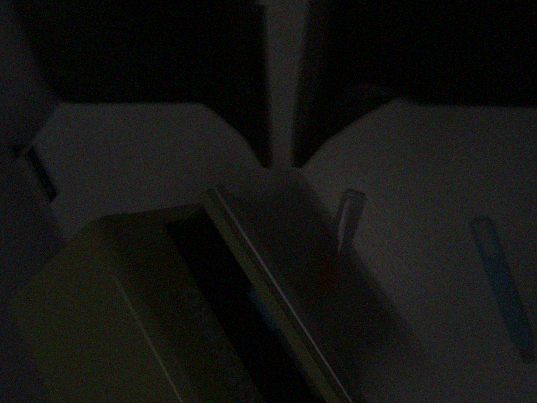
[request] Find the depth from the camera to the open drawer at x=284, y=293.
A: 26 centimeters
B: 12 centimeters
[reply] A
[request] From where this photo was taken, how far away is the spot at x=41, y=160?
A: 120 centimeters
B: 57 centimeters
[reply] B
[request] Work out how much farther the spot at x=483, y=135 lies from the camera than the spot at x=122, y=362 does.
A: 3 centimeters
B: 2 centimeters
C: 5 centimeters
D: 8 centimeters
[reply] D
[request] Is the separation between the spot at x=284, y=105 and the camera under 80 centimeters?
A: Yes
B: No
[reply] A
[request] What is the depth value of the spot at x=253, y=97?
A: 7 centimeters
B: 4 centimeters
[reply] A
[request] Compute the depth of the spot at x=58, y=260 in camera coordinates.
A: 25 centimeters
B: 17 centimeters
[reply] A
